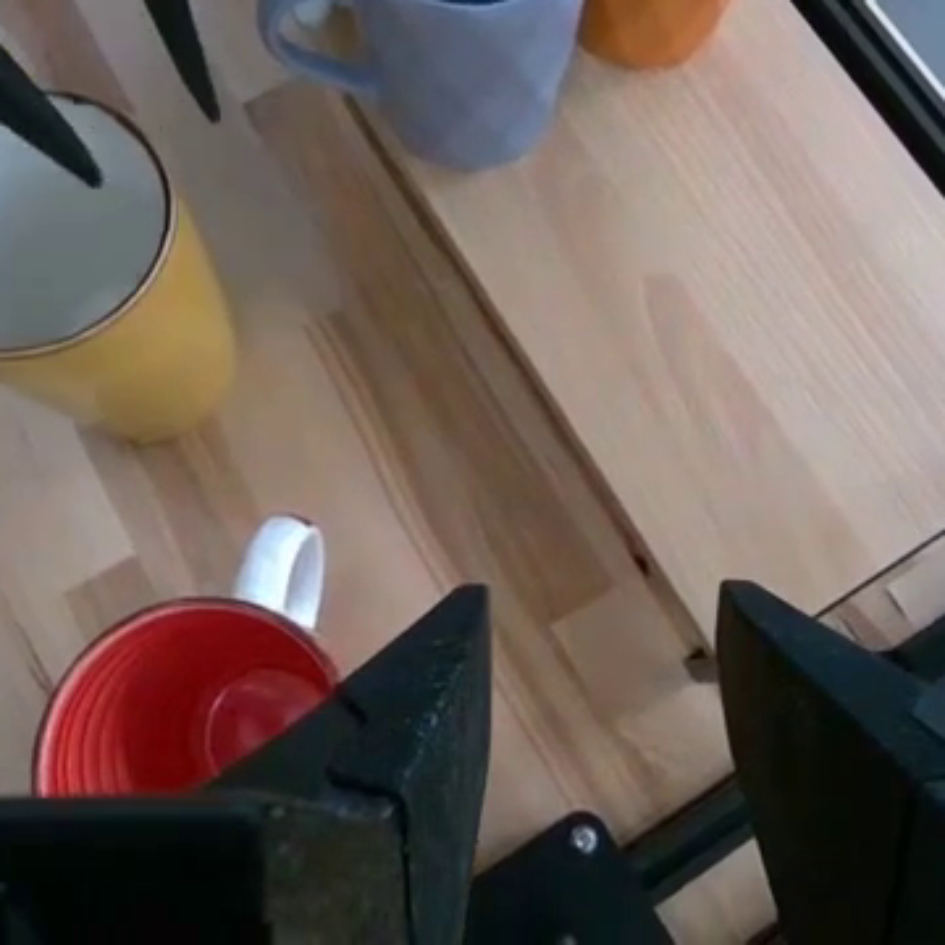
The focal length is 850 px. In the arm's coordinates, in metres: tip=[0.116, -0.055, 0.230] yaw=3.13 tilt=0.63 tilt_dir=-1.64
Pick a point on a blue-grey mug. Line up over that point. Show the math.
Blue-grey mug: pixel (458, 74)
Spot straight below the gripper: (528, 682)
Error right in the image ≈ -0.029 m
Error up in the image ≈ 0.197 m
Image right, in the arm's axes = (cos(yaw), sin(yaw)) = (cos(3.13), sin(3.13)) = (-1.000, 0.012)
Image up, in the arm's axes = (-sin(yaw), cos(yaw)) = (-0.012, -1.000)
Move = error right * image right + error up * image up = -0.029 * (-1.000, 0.012) + 0.197 * (-0.012, -1.000) = (0.027, -0.197) m
Target = tip + move = (0.116, -0.055) + (0.027, -0.197) = (0.143, -0.252) m
Length of the move = sqrt(0.027^2 + (-0.197)^2) = 0.199 m
Already lined up (within 0.02 m)? 0.199 >= 0.02, so no
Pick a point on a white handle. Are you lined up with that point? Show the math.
White handle: pixel (279, 581)
Spot straight below the gripper: (528, 682)
Error right in the image ≈ -0.081 m
Error up in the image ≈ 0.027 m
Image right, in the arm's axes = (cos(yaw), sin(yaw)) = (cos(3.13), sin(3.13)) = (-1.000, 0.012)
Image up, in the arm's axes = (-sin(yaw), cos(yaw)) = (-0.012, -1.000)
Move = error right * image right + error up * image up = -0.081 * (-1.000, 0.012) + 0.027 * (-0.012, -1.000) = (0.081, -0.028) m
Target = tip + move = (0.116, -0.055) + (0.081, -0.028) = (0.197, -0.083) m
Length of the move = sqrt(0.081^2 + (-0.028)^2) = 0.086 m
Lined up (within 0.02 m)? 0.086 >= 0.02, so no
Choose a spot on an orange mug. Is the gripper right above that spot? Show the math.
Orange mug: pixel (657, 43)
Spot straight below the gripper: (528, 682)
Error right in the image ≈ 0.051 m
Error up in the image ≈ 0.257 m
Image right, in the arm's axes = (cos(yaw), sin(yaw)) = (cos(3.13), sin(3.13)) = (-1.000, 0.012)
Image up, in the arm's axes = (-sin(yaw), cos(yaw)) = (-0.012, -1.000)
Move = error right * image right + error up * image up = 0.051 * (-1.000, 0.012) + 0.257 * (-0.012, -1.000) = (-0.054, -0.256) m
Target = tip + move = (0.116, -0.055) + (-0.054, -0.256) = (0.062, -0.311) m
Length of the move = sqrt((-0.054)^2 + (-0.256)^2) = 0.262 m
Lined up (within 0.02 m)? 0.262 >= 0.02, so no
